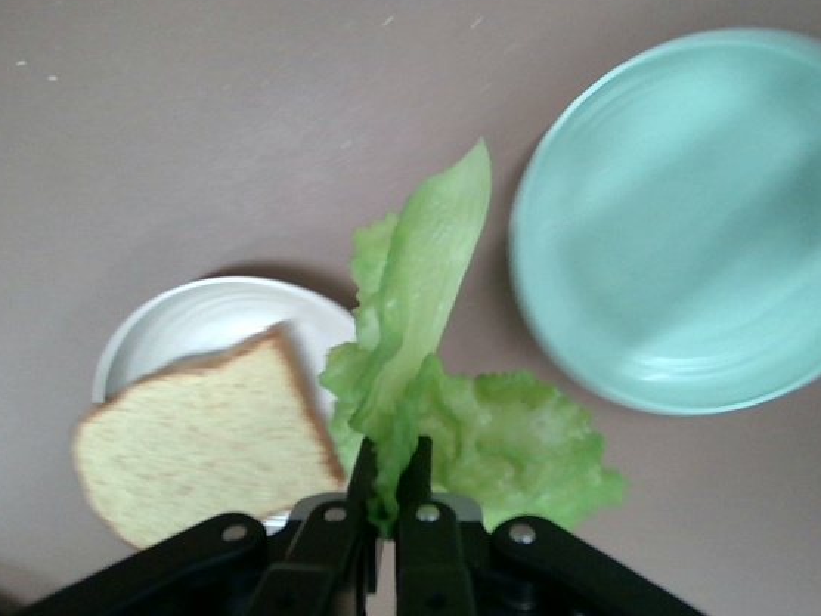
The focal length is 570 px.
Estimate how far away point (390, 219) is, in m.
0.154
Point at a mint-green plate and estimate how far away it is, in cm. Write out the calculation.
Position in the image: (715, 217)
Edge pixels: (707, 33), (707, 414)
Size in the image = 414 - 33 = 381 px
True size ~ 20.1 cm
Distance from the camera = focal length * true size / size in the image = 570 * 20.1 / 381 = 30.1 cm
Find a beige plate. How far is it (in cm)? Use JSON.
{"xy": [211, 327], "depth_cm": 33.5}
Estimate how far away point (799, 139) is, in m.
0.294
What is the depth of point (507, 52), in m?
0.302
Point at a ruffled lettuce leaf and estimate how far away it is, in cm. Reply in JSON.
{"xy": [433, 380], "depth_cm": 15.8}
